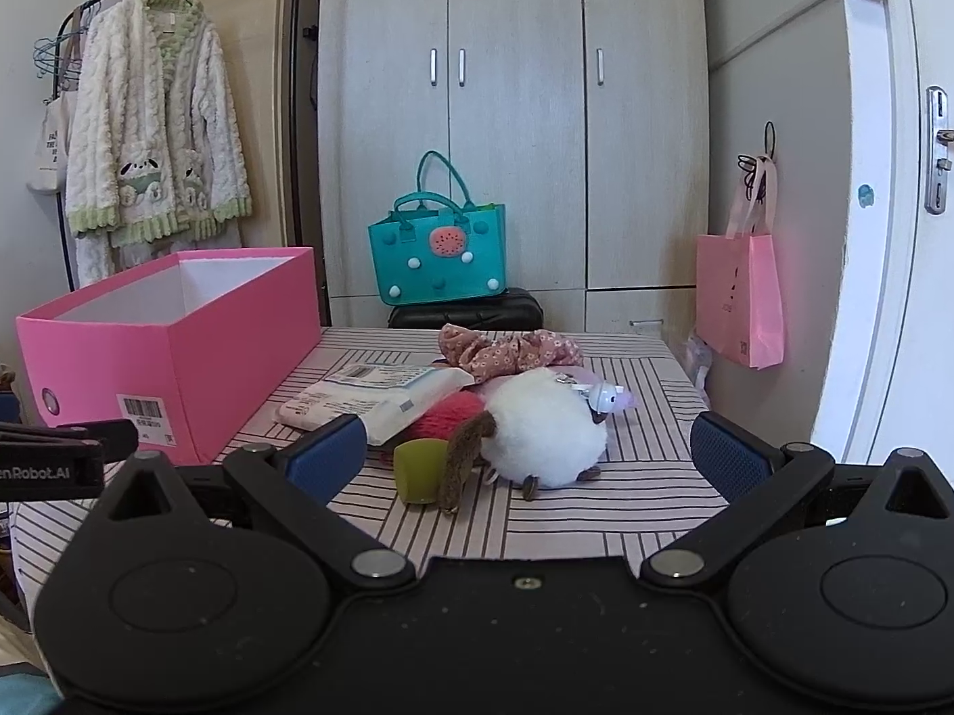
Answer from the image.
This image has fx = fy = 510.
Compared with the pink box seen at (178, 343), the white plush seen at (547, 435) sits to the right in the photo.
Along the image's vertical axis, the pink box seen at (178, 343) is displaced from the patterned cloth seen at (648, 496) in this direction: up.
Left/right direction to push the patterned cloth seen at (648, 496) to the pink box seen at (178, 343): left.
